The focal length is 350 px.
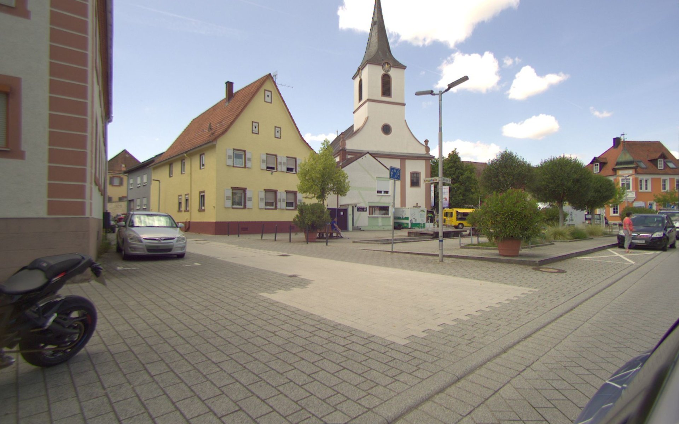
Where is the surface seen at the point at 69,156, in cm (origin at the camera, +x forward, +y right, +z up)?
(695, -526, 98)

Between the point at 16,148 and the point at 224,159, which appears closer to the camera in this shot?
the point at 16,148

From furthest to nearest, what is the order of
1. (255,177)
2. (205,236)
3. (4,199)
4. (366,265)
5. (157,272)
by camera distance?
1. (255,177)
2. (205,236)
3. (366,265)
4. (157,272)
5. (4,199)

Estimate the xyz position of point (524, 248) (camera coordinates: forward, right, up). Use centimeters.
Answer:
(1316, 711, -146)

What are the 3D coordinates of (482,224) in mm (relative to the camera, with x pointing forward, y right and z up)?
(11642, 4906, -514)

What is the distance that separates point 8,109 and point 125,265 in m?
4.40

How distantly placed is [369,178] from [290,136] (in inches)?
441

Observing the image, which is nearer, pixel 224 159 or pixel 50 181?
pixel 50 181

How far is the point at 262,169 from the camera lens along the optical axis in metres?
28.2

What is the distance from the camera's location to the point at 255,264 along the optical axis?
9984mm

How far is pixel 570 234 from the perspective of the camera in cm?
1864

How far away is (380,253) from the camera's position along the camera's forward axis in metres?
12.9

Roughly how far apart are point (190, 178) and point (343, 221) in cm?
1437

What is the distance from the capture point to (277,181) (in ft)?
95.7

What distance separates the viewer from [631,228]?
1407 centimetres

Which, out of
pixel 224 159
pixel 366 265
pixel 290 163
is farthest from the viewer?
pixel 290 163

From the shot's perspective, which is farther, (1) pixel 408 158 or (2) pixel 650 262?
(1) pixel 408 158

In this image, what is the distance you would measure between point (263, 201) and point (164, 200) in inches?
486

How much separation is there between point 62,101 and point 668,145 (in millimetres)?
74160

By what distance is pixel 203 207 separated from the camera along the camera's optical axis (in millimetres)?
27564

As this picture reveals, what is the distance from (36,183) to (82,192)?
2.37 feet

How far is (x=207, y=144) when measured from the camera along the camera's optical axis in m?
26.2

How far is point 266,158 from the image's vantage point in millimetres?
28689
